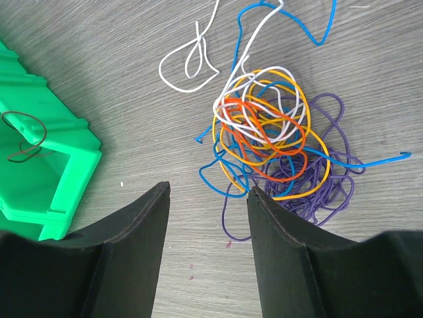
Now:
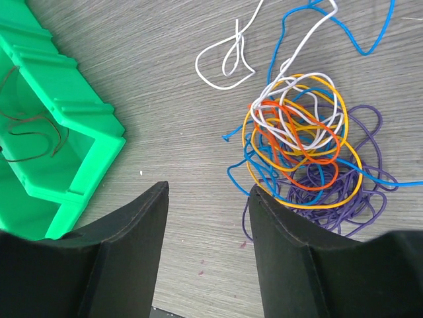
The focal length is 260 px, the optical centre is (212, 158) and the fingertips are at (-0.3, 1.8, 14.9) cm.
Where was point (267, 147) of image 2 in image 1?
[236, 144]
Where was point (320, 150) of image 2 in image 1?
[289, 142]
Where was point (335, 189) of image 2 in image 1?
[307, 178]
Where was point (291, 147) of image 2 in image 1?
[259, 142]
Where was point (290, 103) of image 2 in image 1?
[253, 98]
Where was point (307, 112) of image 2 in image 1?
[270, 106]
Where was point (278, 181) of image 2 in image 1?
[253, 177]
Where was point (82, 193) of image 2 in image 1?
[64, 211]
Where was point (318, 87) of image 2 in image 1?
[280, 81]
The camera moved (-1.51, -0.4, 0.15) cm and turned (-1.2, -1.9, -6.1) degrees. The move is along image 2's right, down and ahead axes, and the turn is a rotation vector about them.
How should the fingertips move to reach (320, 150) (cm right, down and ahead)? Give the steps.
Match in image 1: (289, 142)
Lens distortion: small
With the camera's turn undone = (289, 142) rotated by (1.2, 1.9, 6.1) degrees = (300, 145)
Disparity in x = 300 - 320 = -20 px
Pixels from centre = 300 - 212 = 88 px
Depth = (focal length * move right - pixels from centre * move ahead) / disparity = (260 * (-1.51) - 88 * 0.15) / (-20) = (-392.6 - 13.2) / (-20) = -405.8 / (-20) = 20.3 cm
Right of the camera = (x - centre x) * depth / focal length = (320 - 212) * 20.3 / 260 = 8.4 cm
Down from the camera = (y - centre y) * depth / focal length = (150 - 158) * 20.3 / 260 = -0.6 cm
From the fingertips = (right, down, depth) - fingertips = (8.4, -0.6, 20.3) - (-0.3, 1.8, 14.9) = (8.7, -2.4, 5.4) cm
If I closed now, would that point be between the fingertips? no
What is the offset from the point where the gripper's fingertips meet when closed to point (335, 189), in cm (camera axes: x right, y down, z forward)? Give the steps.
Match in image 1: (307, 178)
Lens distortion: small
With the camera's turn undone = (307, 178) rotated by (1.2, 1.9, 6.1) degrees = (314, 183)
Disparity in x = 314 - 335 = -21 px
Pixels from centre = 314 - 212 = 102 px
Depth = (focal length * move right - pixels from centre * move ahead) / disparity = (260 * (-1.51) - 102 * 0.15) / (-21) = (-392.6 - 15.3) / (-21) = -407.9 / (-21) = 19.4 cm
Right of the camera = (x - centre x) * depth / focal length = (335 - 212) * 19.4 / 260 = 9.2 cm
Down from the camera = (y - centre y) * depth / focal length = (189 - 158) * 19.4 / 260 = 2.3 cm
From the fingertips = (right, down, depth) - fingertips = (9.2, 2.3, 19.4) - (-0.3, 1.8, 14.9) = (9.5, 0.5, 4.5) cm
If I closed now, would that point be between the fingertips? no
